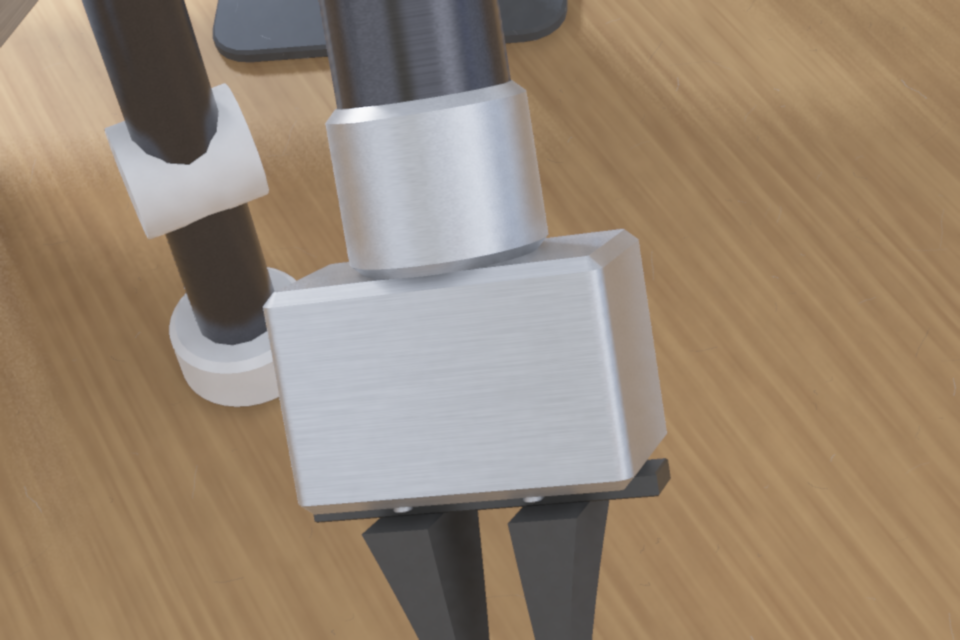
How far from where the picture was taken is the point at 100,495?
1.003 metres

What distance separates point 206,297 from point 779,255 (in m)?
0.304

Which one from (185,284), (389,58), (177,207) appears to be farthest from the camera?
(185,284)

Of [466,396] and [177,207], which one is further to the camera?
[177,207]

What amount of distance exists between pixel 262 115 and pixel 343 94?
27.89 inches

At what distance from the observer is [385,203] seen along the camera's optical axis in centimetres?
47.1

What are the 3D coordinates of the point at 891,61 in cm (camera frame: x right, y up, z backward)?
(23.7, 14.9, -113.8)

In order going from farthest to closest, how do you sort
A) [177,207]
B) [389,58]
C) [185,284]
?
[185,284], [177,207], [389,58]

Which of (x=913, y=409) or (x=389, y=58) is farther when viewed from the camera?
(x=913, y=409)

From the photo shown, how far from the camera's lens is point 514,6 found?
119.7 centimetres

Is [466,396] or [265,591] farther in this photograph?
[265,591]

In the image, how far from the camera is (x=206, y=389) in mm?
1022

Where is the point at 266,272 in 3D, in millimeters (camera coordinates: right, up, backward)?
(-109, 24, -1003)

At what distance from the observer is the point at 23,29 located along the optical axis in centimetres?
125.9

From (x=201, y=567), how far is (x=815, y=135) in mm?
419

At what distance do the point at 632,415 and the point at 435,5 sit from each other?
0.108m

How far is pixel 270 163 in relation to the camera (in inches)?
45.21

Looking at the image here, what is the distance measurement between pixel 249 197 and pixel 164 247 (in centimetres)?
18.8

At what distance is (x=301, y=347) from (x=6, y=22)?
567 millimetres

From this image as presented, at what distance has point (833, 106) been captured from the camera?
1.120 metres

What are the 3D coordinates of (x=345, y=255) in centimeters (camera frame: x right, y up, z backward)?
(-7.4, 3.6, -109.2)

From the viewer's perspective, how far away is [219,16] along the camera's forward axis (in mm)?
1227

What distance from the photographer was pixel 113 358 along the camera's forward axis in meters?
1.064
